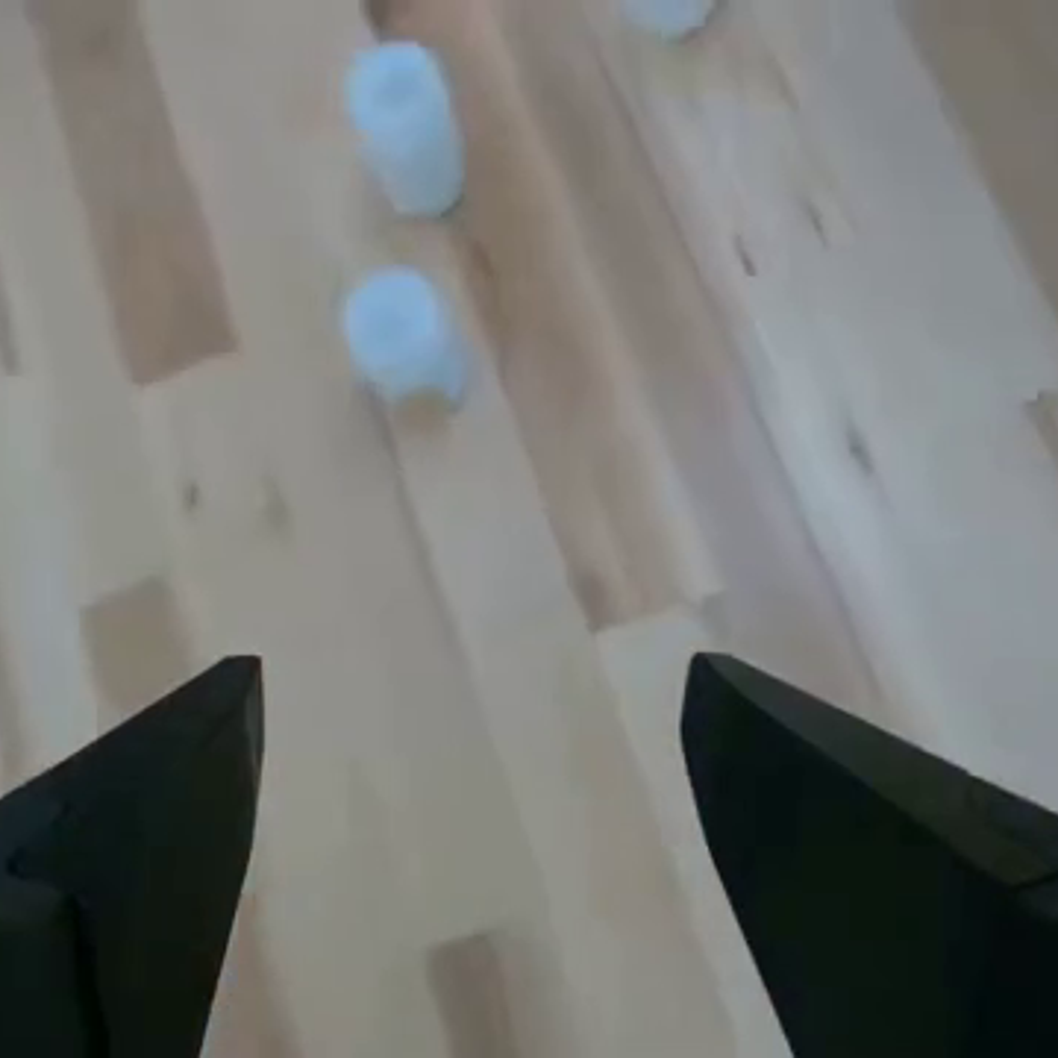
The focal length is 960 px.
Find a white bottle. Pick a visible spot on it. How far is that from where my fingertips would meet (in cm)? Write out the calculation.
Where the fingertips would meet: pixel (483, 699), depth ≈ 10.9 cm
White bottle: pixel (401, 113), depth ≈ 30.2 cm
Forward = object depth - fingertip depth = 30.2 - 10.9 = 19.3 cm
Right of the fingertips ≈ -0.7 cm
Down from the fingertips ≈ -15.3 cm
Distance = √(forward² + right² + down²) = √(19.3² + (-0.7)² + (-15.3)²) = 24.6 cm
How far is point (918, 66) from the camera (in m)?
0.329
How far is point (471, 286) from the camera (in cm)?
35.1
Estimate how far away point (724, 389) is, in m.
0.325
